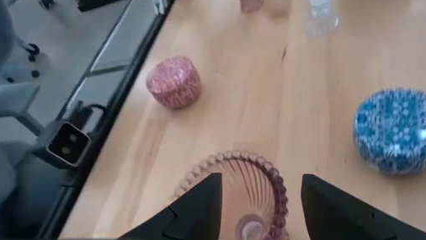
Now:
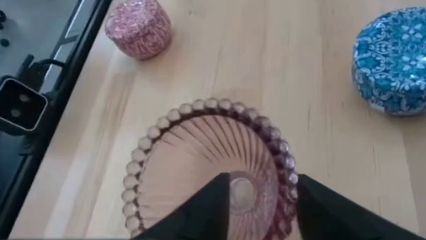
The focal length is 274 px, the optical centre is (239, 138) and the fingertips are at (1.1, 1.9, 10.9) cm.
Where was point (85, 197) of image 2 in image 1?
[119, 227]
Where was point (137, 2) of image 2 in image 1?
[175, 63]
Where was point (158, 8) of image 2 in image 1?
[192, 69]
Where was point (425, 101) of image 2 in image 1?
[411, 165]
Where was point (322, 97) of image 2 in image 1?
[328, 154]
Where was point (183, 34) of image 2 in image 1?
[210, 90]
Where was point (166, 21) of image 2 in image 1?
[197, 79]
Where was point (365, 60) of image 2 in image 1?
[363, 129]
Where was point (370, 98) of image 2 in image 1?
[367, 159]
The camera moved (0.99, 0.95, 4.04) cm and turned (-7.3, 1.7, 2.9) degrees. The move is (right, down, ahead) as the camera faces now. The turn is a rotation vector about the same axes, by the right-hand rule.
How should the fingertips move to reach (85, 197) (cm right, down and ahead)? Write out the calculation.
Match in image 1: (119, 227)
Lens distortion: small
Without the rotation = (119, 227) rotated by (7.3, -1.7, -2.9) degrees = (117, 197)
Disparity in x = 117 − 85 = 32 px
Pixels from centre = 117 − 239 = -122 px
Depth = (focal length × move right − pixels from centre × move ahead) ÷ disparity = (274 × 0.99 − (-122) × 4.04) ÷ 32 = (271.26 − (-492.88)) ÷ 32 = 764.14 ÷ 32 = 23.9 cm
Right of the camera ≈ -13.6 cm
Down from the camera ≈ 5.2 cm
Offset = (right, down, depth) − fingertips = (-13.6, 5.2, 23.9) − (1.1, 1.9, 10.9) = (-14.7, 3.3, 13.0) cm
Between the fingers? no
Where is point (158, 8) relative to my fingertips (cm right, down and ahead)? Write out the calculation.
Match in image 1: (192, 69)
Lens distortion: small
Without the rotation = (192, 69) rotated by (7.3, -1.7, -2.9) degrees = (177, 33)
Disparity in y = 33 − 8 = 25 px
Pixels from centre = 33 − 138 = -105 px
Depth = (focal length × move down − pixels from centre × move ahead) ÷ disparity = (274 × 0.95 − (-105) × 4.04) ÷ 25 = (260.3 − (-424.2)) ÷ 25 = 684.5 ÷ 25 = 27.4 cm
Right of the camera ≈ -8.1 cm
Down from the camera ≈ -13.2 cm
Offset = (right, down, depth) − fingertips = (-8.1, -13.2, 27.4) − (1.1, 1.9, 10.9) = (-9.2, -15.1, 16.5) cm
Between the fingers? no
